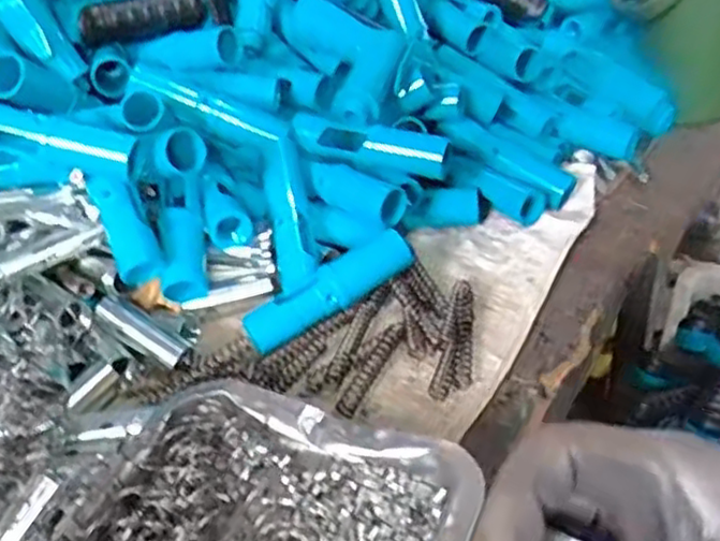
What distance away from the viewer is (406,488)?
0.37 m

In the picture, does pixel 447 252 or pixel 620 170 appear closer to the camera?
pixel 447 252

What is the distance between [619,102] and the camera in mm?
659

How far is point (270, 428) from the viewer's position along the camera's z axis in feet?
1.32

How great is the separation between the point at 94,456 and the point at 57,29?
1.051 ft

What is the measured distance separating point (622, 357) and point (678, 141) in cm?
20.7

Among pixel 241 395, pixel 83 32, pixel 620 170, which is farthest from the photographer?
pixel 620 170

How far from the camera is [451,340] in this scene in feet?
1.54

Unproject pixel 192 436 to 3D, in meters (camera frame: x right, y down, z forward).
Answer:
(-0.088, 0.087, 0.387)

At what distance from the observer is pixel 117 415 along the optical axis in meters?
0.42

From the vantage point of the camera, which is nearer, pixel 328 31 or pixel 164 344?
pixel 164 344

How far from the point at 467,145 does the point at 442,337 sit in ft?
0.65

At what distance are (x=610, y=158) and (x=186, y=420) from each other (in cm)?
43.7

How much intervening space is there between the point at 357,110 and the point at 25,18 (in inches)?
9.55

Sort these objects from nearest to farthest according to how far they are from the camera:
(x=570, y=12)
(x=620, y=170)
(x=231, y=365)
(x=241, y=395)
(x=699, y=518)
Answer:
(x=699, y=518) < (x=241, y=395) < (x=231, y=365) < (x=620, y=170) < (x=570, y=12)

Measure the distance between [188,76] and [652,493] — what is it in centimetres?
46.7

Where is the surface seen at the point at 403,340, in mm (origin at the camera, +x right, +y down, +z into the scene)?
(28, 45, 481)

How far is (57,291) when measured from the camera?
1.624ft

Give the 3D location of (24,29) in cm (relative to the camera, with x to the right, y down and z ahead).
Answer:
(-23.8, -17.0, 52.2)

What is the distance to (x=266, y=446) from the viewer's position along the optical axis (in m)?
0.41

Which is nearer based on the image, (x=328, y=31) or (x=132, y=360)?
(x=132, y=360)

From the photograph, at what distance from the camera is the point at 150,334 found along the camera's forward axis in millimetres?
477

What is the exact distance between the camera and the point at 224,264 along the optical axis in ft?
1.71
